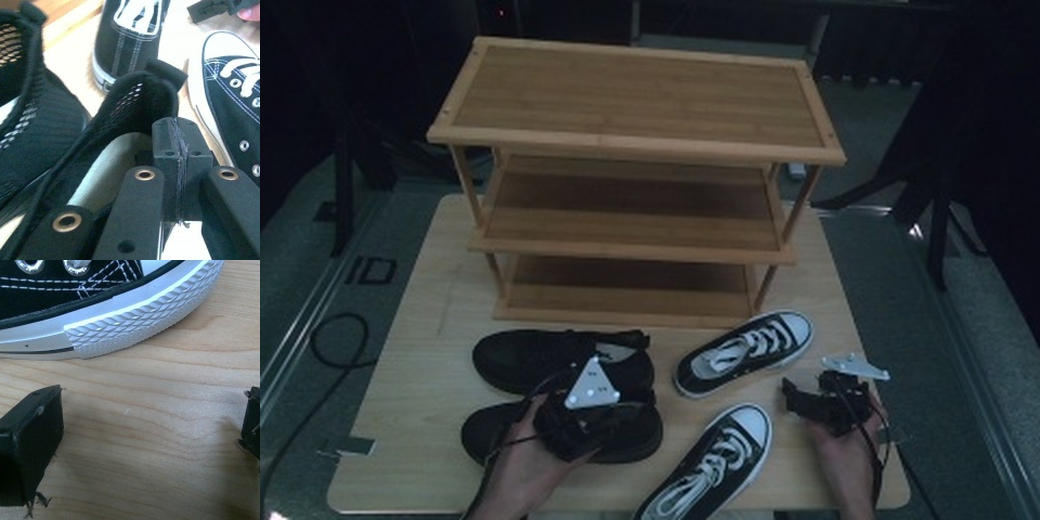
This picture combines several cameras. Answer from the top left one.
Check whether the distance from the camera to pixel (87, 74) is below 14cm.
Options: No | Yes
No
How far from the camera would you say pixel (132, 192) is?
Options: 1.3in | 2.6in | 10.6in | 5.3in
2.6in
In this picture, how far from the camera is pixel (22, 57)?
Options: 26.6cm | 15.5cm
15.5cm
